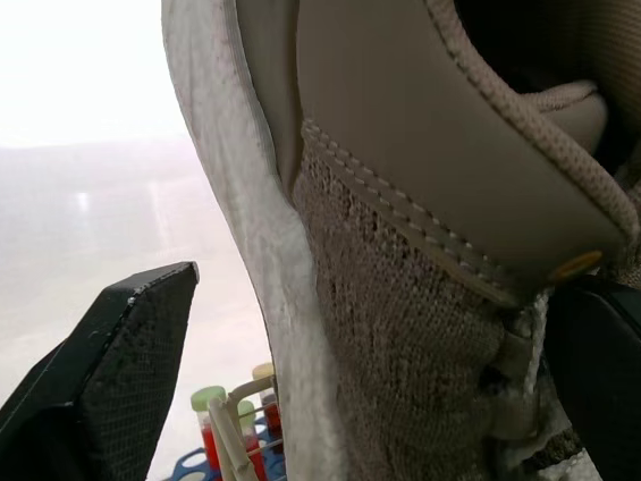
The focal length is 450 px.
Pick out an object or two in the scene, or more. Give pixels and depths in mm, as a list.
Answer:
- large shoe (408, 348): 71 mm

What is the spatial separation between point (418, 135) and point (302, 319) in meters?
0.047

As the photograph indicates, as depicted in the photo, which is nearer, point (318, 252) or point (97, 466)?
point (97, 466)

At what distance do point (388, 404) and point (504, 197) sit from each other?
0.039m

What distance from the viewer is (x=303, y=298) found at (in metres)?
0.094

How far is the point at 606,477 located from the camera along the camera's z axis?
7.3 centimetres

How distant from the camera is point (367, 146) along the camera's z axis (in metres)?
0.071

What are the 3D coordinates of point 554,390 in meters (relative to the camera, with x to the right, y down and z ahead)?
(0.047, 0.030, 0.089)

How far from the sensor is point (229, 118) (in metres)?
0.108

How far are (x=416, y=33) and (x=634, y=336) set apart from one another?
57 mm

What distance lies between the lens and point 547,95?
7.1 centimetres

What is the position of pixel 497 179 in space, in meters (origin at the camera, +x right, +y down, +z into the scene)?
(0.025, -0.008, 0.062)

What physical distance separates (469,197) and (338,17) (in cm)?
3.5

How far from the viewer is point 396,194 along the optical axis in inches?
2.72

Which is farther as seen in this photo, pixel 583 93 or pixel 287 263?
pixel 287 263

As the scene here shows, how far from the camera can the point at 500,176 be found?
0.062 metres

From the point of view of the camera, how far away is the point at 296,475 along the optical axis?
0.101m
